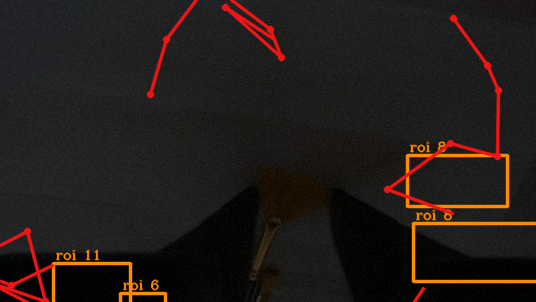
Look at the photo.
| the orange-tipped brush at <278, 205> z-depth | 11 cm |
